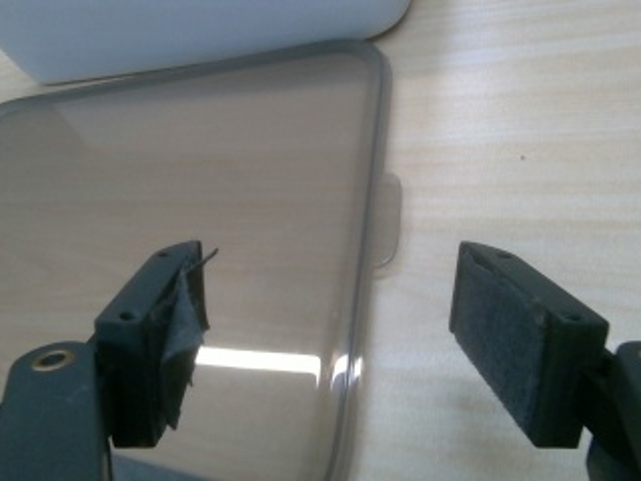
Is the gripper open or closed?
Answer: The gripper is open.
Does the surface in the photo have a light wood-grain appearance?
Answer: Yes, the surface has a light wood-grain appearance.
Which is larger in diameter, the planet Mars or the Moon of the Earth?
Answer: Mars is larger in diameter than the Moon.
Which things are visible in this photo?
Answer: A transparent plastic lid-like object, a pale box-like object, a wood-grain surface and two dark gripper fingers.
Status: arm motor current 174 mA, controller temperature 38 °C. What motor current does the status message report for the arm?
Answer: 174 mA
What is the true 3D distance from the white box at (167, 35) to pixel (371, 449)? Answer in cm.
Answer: Approximately 25.8 centimeters.
